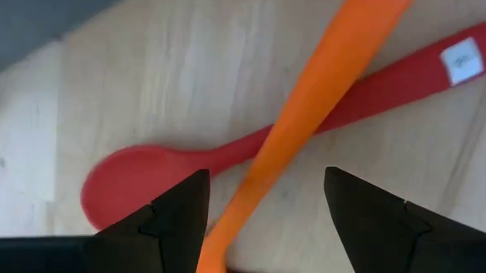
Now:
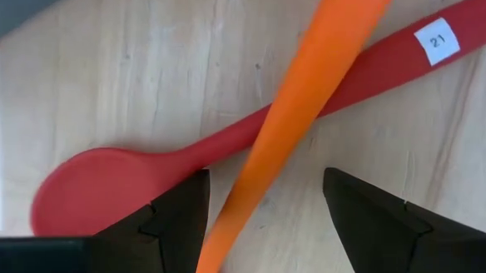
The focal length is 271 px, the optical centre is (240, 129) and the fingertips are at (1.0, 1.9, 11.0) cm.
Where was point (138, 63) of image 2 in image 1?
[177, 65]
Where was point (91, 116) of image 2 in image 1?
[134, 111]
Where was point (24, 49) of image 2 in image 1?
[83, 45]
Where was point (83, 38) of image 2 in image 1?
[133, 39]
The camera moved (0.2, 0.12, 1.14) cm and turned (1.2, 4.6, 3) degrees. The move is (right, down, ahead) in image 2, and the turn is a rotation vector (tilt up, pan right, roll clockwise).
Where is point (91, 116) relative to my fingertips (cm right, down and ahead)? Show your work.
Match in image 1: (134, 111)
Lens distortion: small, but the point shifts too little to triangulate reliably
Depth by eye ≈ 11.5 cm
Right of the camera = (x − centre x) × depth / focal length = (91 − 240) × 11.5 / 271 = -6.3 cm
Down from the camera = (y − centre y) × depth / focal length = (116 − 129) × 11.5 / 271 = -0.6 cm
Offset = (right, down, depth) − fingertips = (-6.3, -0.6, 11.5) − (1.0, 1.9, 11.0) = (-7.3, -2.5, 0.5) cm
Would the fingertips close on that exact spot? no
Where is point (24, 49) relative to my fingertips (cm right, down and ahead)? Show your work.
Match in image 1: (83, 45)
Lens distortion: small
Without the rotation = (83, 45) rotated by (-1.2, -4.6, -3) degrees = (49, 56)
Shift in x = 49 − 24 = 25 px
Pixels from centre = 49 − 240 = -191 px
Depth = (focal length × move right − pixels from centre × move ahead) / shift = (271 × 0.2 − (-191) × 1.14) / 25 = (54.2 − (-217.74)) / 25 = 271.94 / 25 = 10.9 cm
Right of the camera = (x − centre x) × depth / focal length = (24 − 240) × 10.9 / 271 = -8.7 cm
Down from the camera = (y − centre y) × depth / focal length = (49 − 129) × 10.9 / 271 = -3.2 cm
Offset = (right, down, depth) − fingertips = (-8.7, -3.2, 10.9) − (1.0, 1.9, 11.0) = (-9.7, -5.1, -0.1) cm
Would the fingertips close on that exact spot? no
